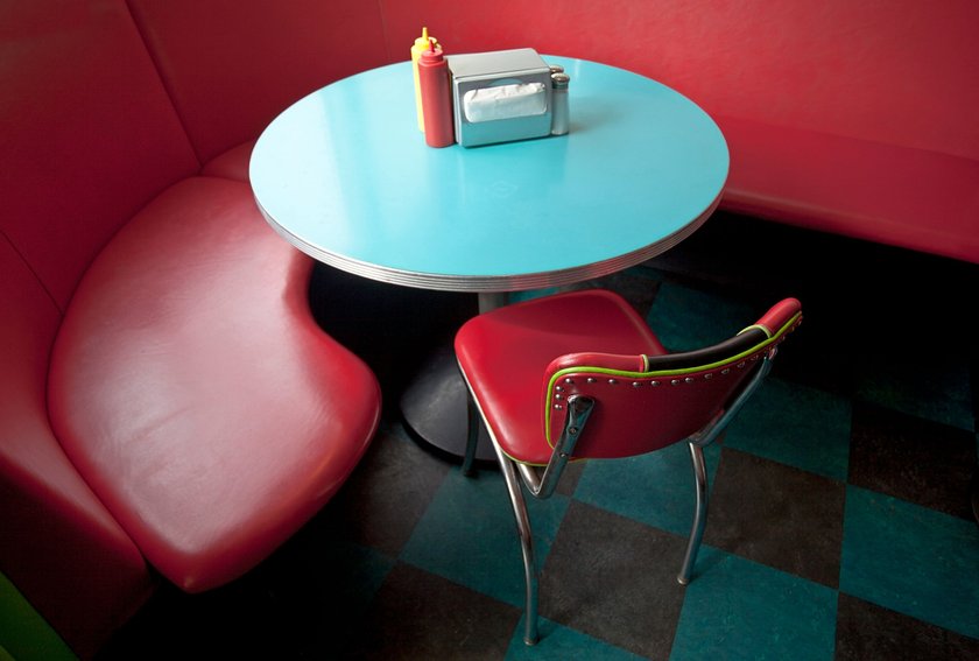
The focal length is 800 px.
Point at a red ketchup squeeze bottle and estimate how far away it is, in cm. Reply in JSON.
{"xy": [436, 97], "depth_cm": 142.9}
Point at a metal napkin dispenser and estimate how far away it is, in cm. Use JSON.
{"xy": [500, 96], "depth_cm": 142.9}
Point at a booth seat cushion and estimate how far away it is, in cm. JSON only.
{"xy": [206, 387], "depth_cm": 142.8}
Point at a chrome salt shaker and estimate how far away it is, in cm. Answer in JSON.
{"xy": [560, 103], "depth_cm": 148.2}
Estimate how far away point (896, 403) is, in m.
1.928
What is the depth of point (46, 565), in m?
1.174
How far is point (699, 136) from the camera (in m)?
1.508
